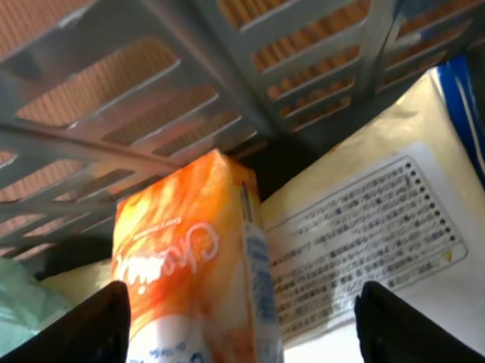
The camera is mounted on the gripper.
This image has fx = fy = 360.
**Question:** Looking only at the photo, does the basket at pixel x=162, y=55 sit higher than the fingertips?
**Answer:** Yes.

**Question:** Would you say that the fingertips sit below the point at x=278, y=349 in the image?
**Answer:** No.

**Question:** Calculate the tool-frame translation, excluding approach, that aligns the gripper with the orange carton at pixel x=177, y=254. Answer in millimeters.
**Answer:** Left by 18 millimeters, then up by 4 millimeters.

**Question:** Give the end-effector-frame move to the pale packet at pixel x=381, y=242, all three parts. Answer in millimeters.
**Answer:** Right by 45 millimeters, then up by 5 millimeters, then forward by 20 millimeters.

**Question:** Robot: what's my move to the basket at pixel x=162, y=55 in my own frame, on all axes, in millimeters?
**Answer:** Left by 11 millimeters, then up by 65 millimeters, then back by 13 millimeters.

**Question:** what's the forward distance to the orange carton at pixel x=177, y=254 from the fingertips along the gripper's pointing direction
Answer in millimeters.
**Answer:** 15 millimeters.

